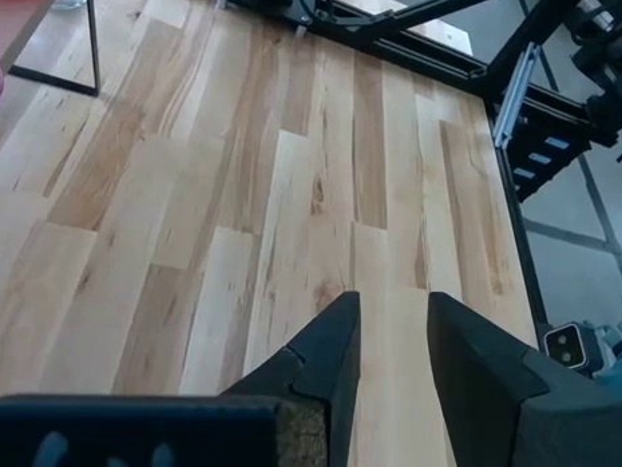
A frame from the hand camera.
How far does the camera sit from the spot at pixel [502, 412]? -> 6.2 centimeters
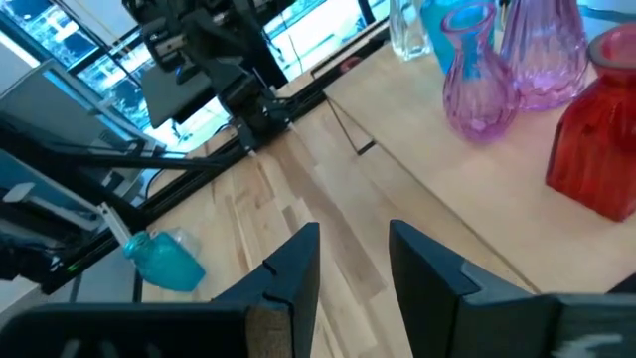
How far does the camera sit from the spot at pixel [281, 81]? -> 109.9 centimeters
